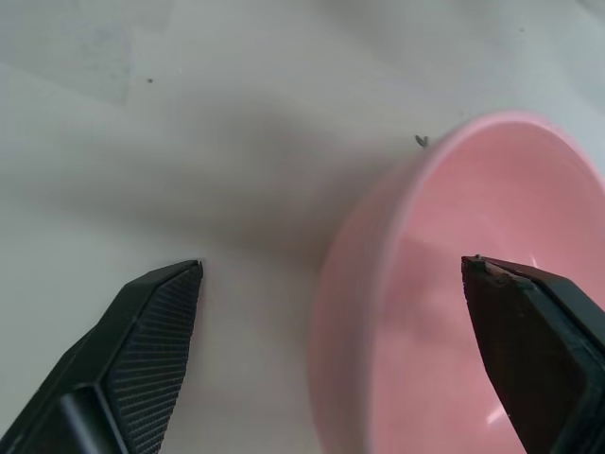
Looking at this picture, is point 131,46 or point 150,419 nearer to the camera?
point 150,419

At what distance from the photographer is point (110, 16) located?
0.095 meters

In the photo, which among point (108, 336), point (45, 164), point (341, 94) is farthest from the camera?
point (341, 94)

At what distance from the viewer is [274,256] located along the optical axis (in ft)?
0.366

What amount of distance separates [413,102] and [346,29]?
3.8 cm

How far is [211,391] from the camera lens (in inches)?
3.80

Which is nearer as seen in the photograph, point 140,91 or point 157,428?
point 157,428

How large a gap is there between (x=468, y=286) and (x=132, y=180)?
0.091 meters

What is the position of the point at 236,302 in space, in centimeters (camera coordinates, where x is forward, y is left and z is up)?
(10.5, 1.7, -2.1)

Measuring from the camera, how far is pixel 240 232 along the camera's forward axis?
10.8 cm

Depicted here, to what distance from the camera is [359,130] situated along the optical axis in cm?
13.1

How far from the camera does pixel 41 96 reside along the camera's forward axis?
87 mm

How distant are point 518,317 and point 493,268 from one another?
0.016m

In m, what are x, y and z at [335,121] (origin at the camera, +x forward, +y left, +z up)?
(0.127, -0.013, 0.036)

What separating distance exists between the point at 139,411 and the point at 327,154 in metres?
0.090

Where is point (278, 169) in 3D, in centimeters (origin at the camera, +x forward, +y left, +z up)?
(11.5, 0.6, 1.8)

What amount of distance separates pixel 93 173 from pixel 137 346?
4.8 cm

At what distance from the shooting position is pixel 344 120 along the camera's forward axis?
0.422 ft

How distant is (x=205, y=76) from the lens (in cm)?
10.6

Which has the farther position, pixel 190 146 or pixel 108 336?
pixel 190 146

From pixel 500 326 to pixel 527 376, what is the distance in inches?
0.46

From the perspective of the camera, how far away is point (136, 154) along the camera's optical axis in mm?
97

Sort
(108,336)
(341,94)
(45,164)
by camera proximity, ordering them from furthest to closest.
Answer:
(341,94) → (45,164) → (108,336)
